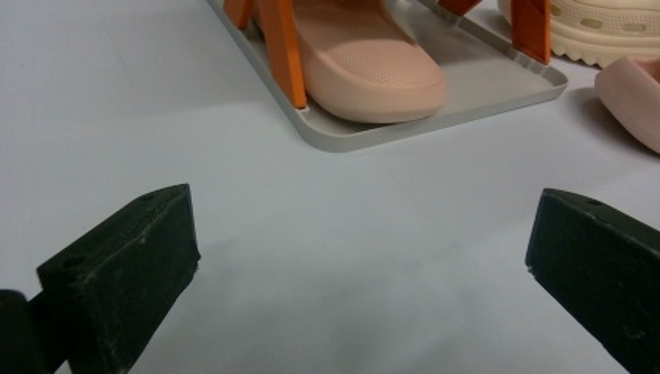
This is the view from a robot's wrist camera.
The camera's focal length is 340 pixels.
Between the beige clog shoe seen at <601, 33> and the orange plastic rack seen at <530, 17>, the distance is 12.4 centimetres.
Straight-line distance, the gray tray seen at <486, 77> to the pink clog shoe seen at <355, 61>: 14.4 centimetres.
